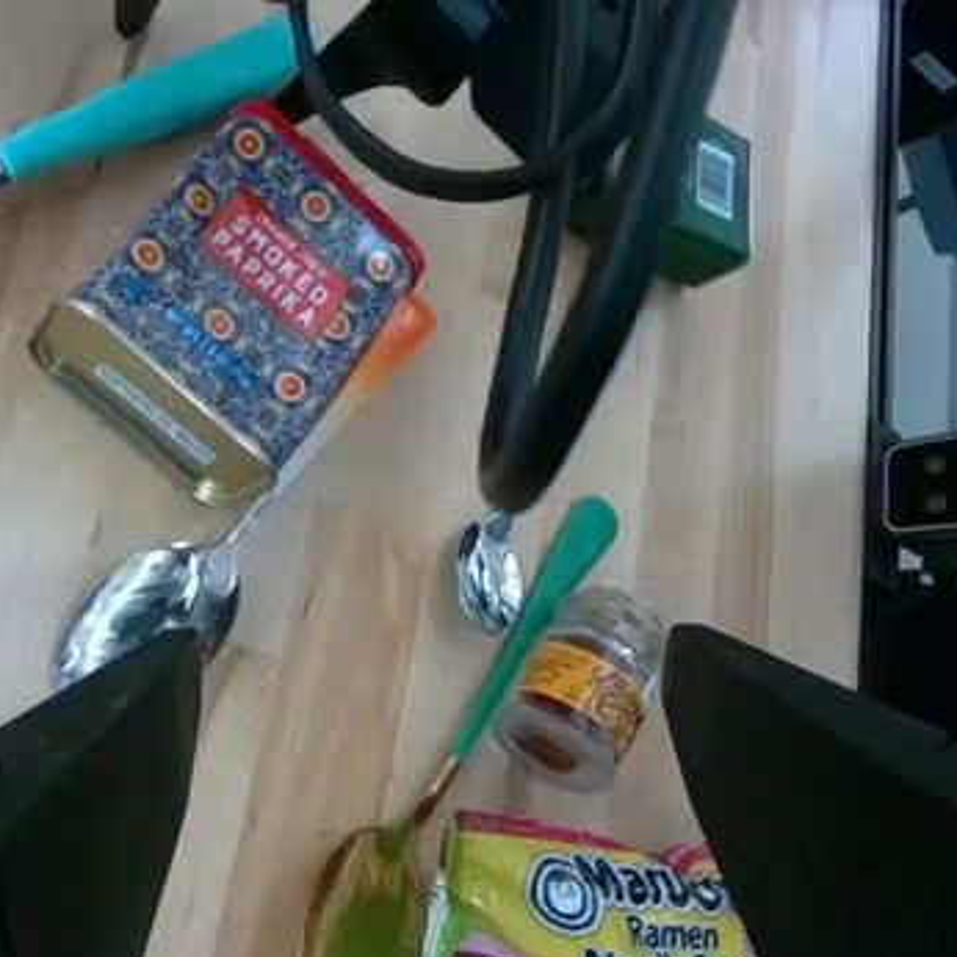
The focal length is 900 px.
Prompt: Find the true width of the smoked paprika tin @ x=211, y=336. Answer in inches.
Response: Maybe 2.3 in.

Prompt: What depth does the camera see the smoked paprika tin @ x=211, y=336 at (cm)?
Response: Roughly 21.0 cm from the viewpoint.

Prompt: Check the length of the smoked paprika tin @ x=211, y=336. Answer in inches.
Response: 3.4 in or so.

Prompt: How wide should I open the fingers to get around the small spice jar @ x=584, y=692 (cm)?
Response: 3.7 cm wide.

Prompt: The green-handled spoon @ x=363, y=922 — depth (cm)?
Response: Roughly 23.6 cm.

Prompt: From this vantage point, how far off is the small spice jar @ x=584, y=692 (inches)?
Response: The small spice jar @ x=584, y=692 sits about 10.3 in away.

